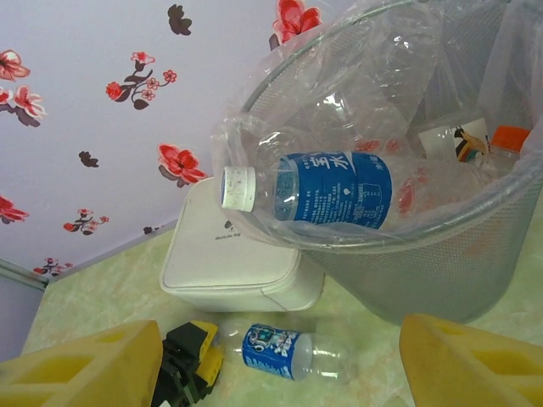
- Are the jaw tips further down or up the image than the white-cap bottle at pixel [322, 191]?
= down
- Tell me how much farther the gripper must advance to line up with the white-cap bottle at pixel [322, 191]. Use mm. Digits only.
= 127
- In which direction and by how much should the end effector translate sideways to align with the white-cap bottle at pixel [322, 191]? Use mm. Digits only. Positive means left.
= -29
